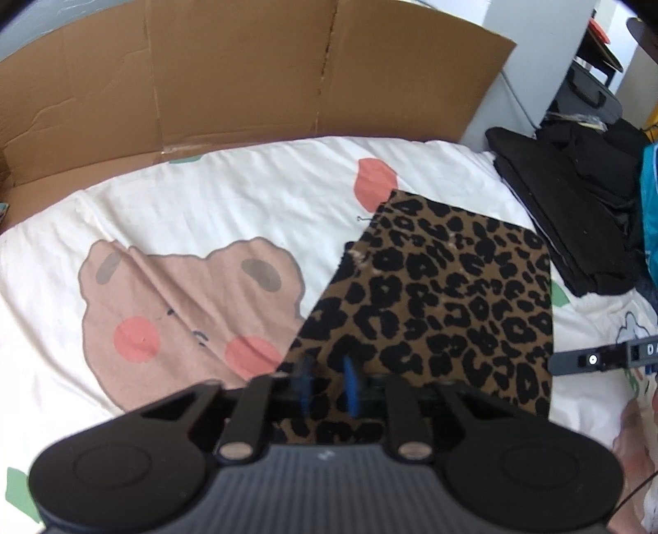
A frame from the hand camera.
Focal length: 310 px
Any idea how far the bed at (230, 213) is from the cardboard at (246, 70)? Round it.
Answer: About 7 inches.
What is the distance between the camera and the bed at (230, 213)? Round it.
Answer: About 10 inches.
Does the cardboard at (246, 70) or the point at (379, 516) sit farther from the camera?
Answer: The cardboard at (246, 70).
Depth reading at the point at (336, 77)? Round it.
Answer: About 12 inches.
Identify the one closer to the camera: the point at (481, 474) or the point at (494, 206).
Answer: The point at (481, 474).
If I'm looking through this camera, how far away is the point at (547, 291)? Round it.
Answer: About 9 inches.
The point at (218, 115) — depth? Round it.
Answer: About 13 inches.
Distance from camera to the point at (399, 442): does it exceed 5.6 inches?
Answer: No.
